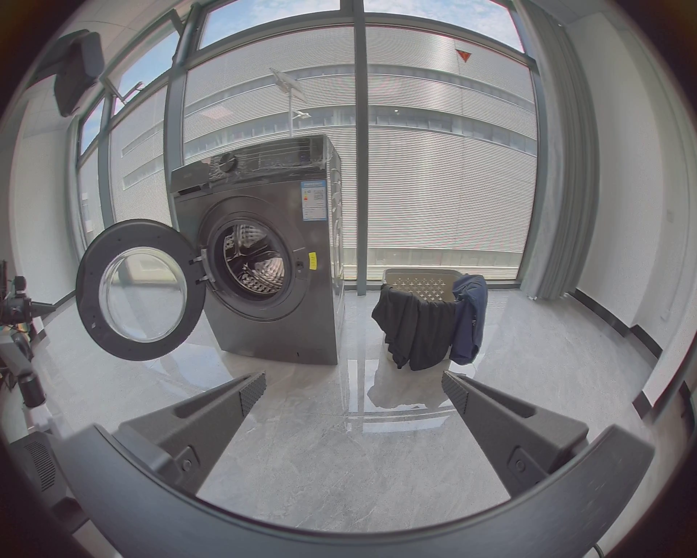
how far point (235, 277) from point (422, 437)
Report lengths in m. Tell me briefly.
Roughly 0.909 m in a straight line.
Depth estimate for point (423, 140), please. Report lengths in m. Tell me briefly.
1.023 m.
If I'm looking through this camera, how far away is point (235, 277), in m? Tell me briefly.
0.710 m from the camera.
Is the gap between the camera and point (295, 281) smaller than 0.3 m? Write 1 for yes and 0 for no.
0
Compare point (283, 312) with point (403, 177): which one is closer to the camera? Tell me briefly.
Going with point (283, 312).
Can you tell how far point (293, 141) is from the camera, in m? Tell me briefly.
I'd say 0.434 m.
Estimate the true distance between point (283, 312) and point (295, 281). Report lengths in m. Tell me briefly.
Best guess: 0.144 m.
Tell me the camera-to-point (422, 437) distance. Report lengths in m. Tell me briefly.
Around 0.473 m.
